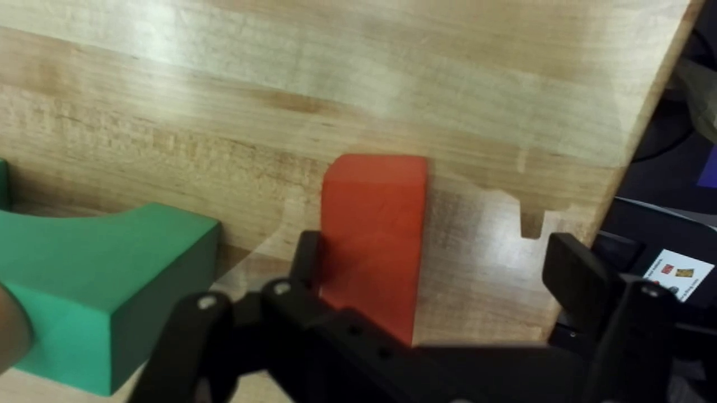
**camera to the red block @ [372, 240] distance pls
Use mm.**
150mm

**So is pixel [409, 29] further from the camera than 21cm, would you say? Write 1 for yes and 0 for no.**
0

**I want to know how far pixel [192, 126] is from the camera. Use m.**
0.188m

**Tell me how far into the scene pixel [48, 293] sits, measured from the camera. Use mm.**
132mm

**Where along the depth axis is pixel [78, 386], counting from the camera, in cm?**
14.4cm

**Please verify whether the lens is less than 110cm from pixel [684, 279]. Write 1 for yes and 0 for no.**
1

